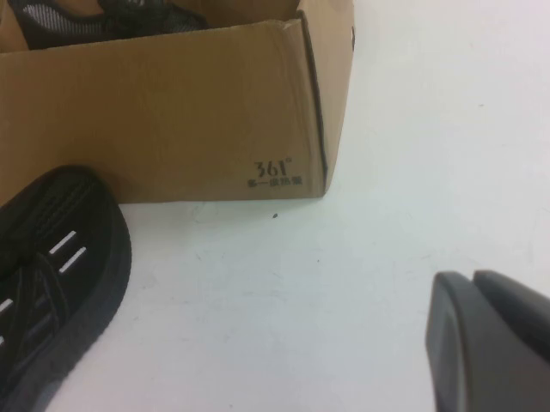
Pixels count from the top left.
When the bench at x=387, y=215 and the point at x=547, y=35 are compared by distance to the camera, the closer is the bench at x=387, y=215.
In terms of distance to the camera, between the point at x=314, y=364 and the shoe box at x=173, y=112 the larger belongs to the shoe box at x=173, y=112.
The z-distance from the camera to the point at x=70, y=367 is 10.8 inches.
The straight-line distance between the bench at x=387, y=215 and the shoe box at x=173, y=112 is 5.7 inches.
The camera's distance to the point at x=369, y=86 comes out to 17.2 inches.
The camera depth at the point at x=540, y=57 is 16.7 inches.
